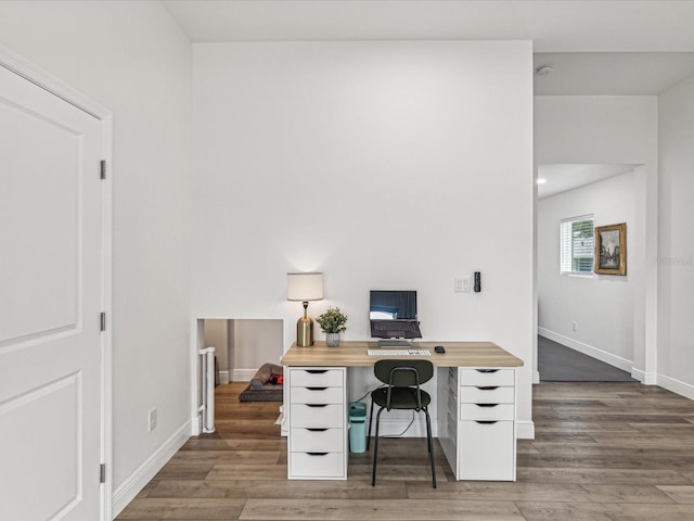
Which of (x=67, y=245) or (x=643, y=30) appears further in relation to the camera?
(x=643, y=30)

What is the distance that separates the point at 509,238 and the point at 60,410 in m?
2.98

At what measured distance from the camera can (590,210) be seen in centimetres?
644

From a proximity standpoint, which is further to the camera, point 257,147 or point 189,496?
point 257,147

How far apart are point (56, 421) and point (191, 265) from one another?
5.41ft

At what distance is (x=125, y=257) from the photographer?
2391mm

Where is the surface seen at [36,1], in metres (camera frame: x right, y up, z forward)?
(-1.23, 1.02, 1.73)

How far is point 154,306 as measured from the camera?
2.75m

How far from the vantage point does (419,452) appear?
3100 mm

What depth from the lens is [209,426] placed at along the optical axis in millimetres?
3395

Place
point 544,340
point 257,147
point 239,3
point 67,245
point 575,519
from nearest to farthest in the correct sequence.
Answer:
point 67,245 → point 575,519 → point 239,3 → point 257,147 → point 544,340

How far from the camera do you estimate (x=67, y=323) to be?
193cm

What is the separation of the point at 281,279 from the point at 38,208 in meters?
1.83

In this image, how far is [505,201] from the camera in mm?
3326

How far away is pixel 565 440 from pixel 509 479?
90cm

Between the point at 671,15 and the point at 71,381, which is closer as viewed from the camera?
the point at 71,381

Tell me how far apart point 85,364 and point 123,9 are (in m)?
1.88

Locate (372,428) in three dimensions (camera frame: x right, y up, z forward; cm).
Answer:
(20, -130, 339)

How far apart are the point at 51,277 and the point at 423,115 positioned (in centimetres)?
265

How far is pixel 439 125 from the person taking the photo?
335 centimetres

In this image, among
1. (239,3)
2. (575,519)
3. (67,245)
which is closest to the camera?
(67,245)

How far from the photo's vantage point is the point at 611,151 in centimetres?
468

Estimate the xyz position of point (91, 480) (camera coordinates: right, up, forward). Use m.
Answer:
(-1.23, -1.06, 2.10)
